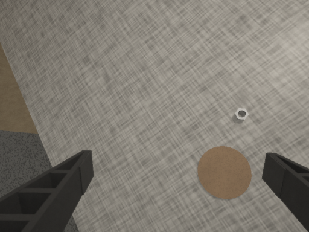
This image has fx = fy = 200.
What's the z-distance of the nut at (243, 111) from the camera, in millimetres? 352 millimetres
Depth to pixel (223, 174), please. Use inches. 13.8 inches
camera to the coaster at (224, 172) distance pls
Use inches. 13.8 inches
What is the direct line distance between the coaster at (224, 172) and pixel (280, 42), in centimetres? 25.0 centimetres
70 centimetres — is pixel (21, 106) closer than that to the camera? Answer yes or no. No
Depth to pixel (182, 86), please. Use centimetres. 40.3 centimetres
